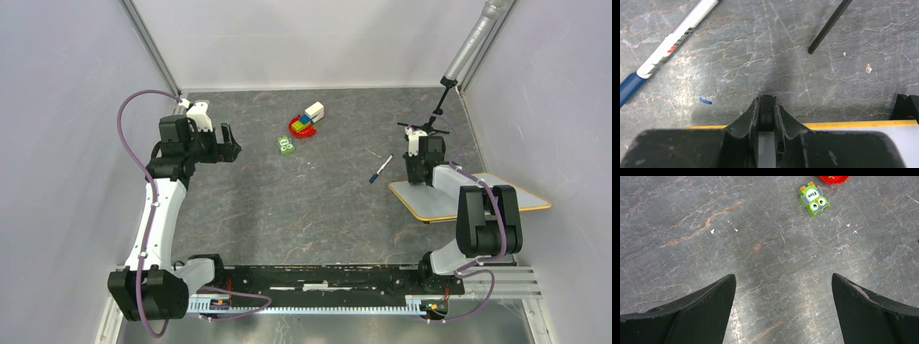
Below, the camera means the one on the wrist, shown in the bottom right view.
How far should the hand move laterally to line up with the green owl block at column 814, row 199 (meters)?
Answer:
Approximately 0.069 meters to the right.
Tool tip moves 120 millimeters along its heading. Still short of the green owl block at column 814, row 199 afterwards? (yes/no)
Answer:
yes
